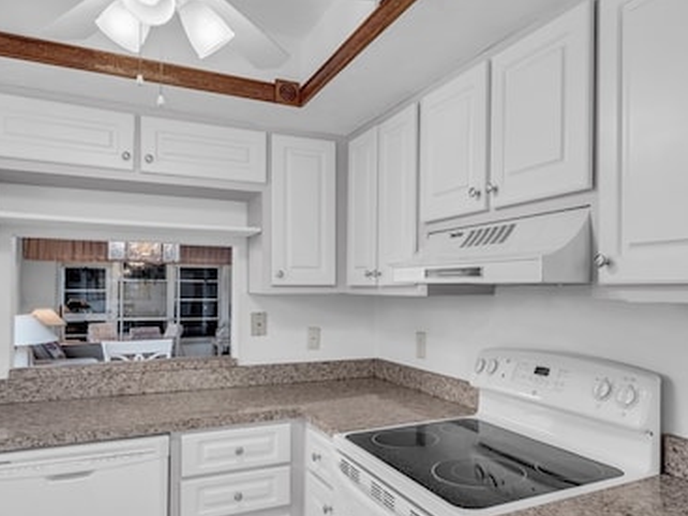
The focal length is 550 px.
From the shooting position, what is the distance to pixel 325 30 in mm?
2236

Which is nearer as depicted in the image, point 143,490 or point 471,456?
point 471,456

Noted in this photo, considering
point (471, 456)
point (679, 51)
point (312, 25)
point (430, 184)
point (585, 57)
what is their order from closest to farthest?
point (679, 51), point (585, 57), point (471, 456), point (430, 184), point (312, 25)

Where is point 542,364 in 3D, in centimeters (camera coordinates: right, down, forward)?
(65, 35, 171)

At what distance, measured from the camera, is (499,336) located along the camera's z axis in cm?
205

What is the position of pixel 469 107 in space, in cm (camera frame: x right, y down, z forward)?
(40, -47, 173)

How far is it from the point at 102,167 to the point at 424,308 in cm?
148

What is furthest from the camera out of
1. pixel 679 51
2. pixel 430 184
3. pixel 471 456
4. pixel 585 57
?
pixel 430 184

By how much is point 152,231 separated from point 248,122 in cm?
67

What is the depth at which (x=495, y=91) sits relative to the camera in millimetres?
1614

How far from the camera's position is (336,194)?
268 centimetres

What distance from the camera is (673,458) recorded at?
1326mm

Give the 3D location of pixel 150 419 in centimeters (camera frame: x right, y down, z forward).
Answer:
(-70, 60, 207)

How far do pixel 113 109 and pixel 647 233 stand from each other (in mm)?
2076

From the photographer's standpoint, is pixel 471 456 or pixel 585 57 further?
pixel 471 456

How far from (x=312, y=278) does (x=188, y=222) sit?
0.66 m

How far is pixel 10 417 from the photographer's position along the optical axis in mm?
2141

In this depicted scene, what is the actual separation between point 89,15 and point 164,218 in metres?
1.20

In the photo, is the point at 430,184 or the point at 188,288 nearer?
the point at 430,184

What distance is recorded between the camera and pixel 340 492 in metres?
1.77

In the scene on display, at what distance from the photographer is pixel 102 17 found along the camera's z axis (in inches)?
60.9

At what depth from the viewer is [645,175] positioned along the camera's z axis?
1.12m

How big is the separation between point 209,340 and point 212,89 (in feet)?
3.92
